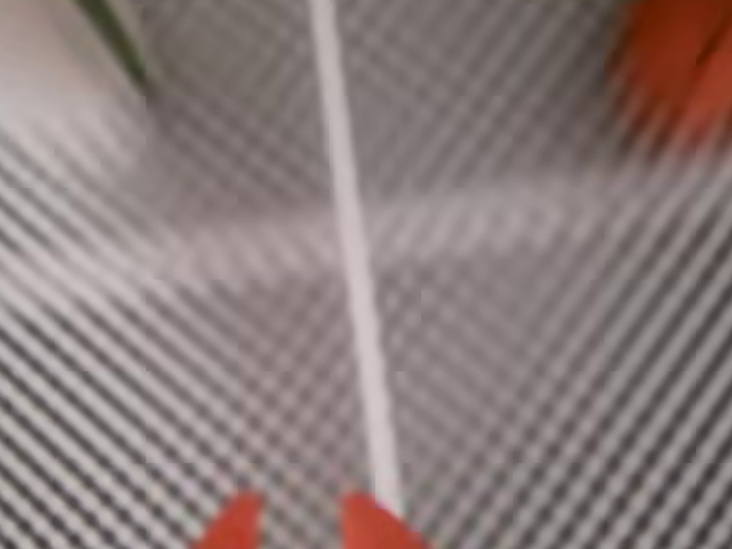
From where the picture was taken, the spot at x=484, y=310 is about 19 centimetres away.
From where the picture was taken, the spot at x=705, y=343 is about 19 centimetres away.
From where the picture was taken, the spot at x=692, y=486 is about 19 centimetres away.
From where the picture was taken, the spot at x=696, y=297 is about 19 centimetres away.
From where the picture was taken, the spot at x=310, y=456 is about 19 centimetres away.
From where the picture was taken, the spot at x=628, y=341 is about 19 centimetres away.
